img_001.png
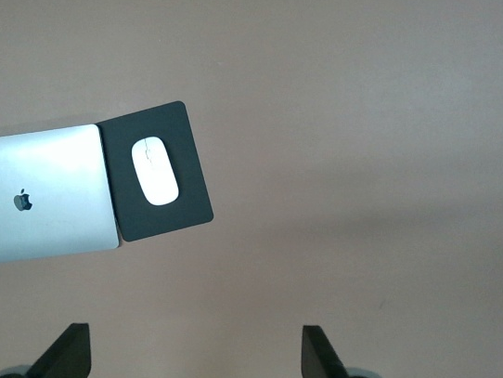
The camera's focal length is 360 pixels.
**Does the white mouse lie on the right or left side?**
left

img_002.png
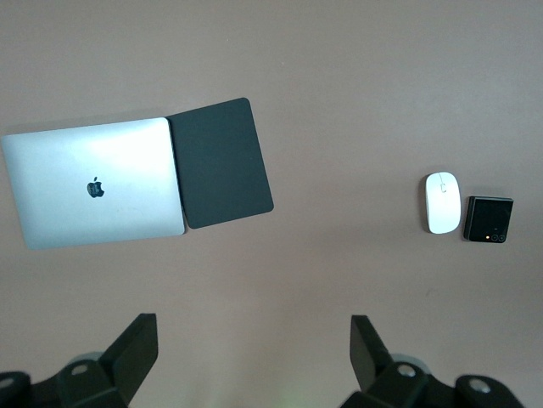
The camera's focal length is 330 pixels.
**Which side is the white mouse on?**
right

